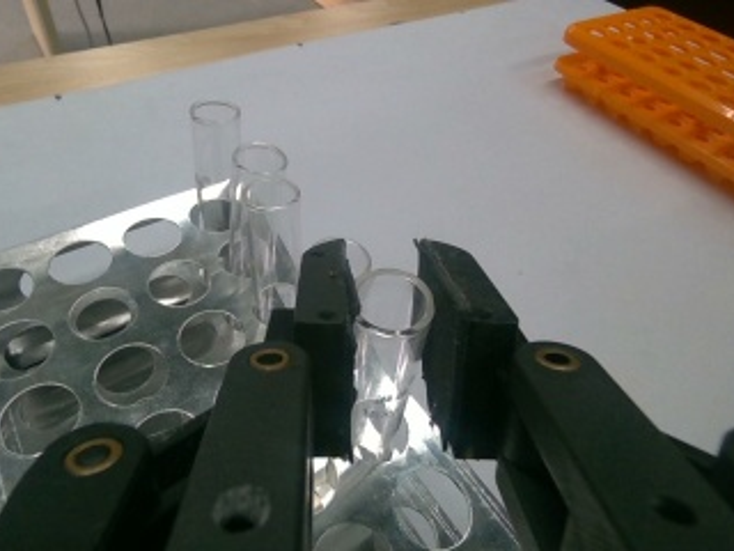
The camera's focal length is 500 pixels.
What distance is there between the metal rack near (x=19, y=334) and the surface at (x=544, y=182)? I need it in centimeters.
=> 31.0 centimeters
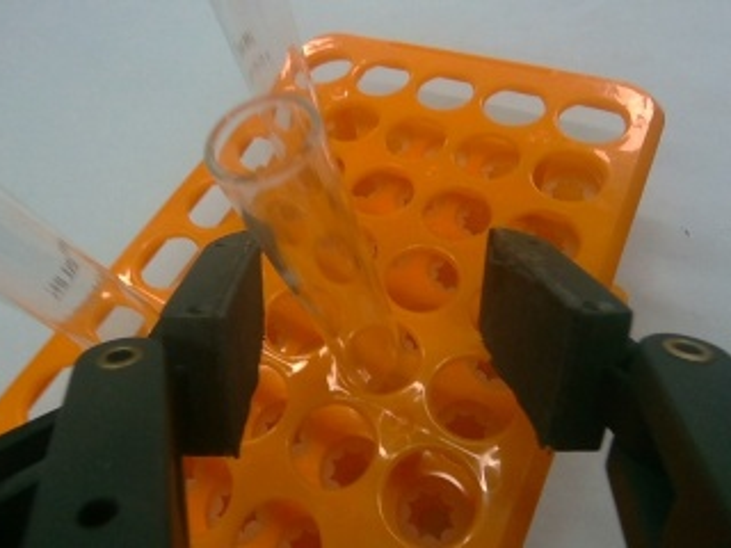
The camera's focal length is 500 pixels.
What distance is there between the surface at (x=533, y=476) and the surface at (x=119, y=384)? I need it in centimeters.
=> 8.0 centimeters
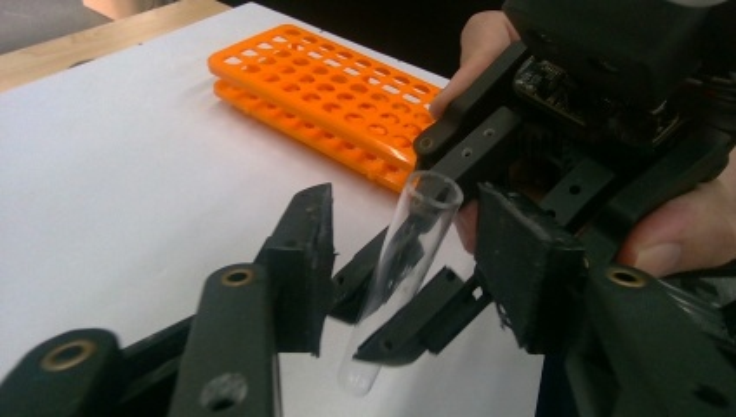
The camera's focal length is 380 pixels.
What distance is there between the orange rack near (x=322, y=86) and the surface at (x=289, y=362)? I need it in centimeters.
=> 23.6 centimeters
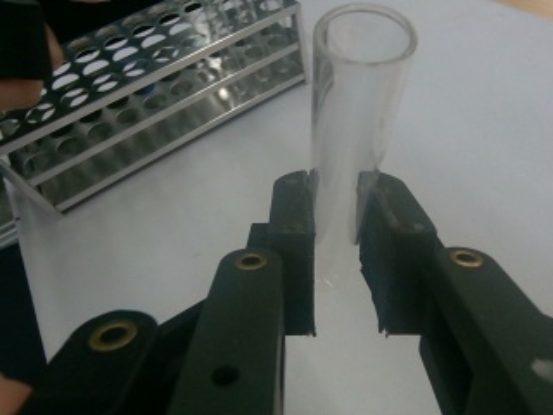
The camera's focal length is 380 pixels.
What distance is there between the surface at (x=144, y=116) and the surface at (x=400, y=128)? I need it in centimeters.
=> 19.8 centimeters
